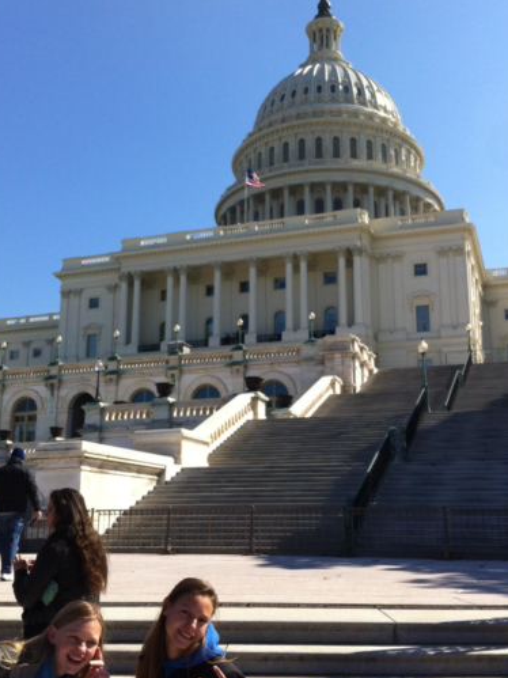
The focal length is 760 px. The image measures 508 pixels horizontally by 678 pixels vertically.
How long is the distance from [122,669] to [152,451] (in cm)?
1567

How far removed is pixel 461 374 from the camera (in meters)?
35.4

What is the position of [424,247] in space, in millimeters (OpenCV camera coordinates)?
(15045, -8034, 67008)

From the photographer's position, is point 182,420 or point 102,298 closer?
point 182,420

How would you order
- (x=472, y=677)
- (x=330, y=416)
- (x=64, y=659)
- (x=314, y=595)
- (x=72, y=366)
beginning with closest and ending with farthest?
(x=64, y=659), (x=472, y=677), (x=314, y=595), (x=330, y=416), (x=72, y=366)

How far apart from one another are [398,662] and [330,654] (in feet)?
1.89

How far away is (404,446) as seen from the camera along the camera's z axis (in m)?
21.5

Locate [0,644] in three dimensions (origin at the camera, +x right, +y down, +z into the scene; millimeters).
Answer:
(-1235, 1491, 3740)

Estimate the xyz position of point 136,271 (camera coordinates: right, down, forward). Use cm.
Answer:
(-1134, -656, 7373)

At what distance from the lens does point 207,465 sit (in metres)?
22.9

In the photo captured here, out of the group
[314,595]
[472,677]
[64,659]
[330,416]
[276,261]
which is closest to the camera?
[64,659]

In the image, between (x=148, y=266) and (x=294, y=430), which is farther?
(x=148, y=266)

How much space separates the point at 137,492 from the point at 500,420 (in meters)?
12.7

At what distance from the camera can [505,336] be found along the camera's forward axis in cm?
7687

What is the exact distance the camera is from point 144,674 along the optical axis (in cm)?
407

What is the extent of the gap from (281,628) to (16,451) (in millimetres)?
6109

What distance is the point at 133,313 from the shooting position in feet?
240

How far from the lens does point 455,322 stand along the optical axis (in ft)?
210

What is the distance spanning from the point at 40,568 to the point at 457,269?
62833mm

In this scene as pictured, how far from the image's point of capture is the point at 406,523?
15200 mm

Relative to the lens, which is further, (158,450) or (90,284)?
(90,284)

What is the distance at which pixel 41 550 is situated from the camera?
5.41 metres

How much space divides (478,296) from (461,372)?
41245 millimetres
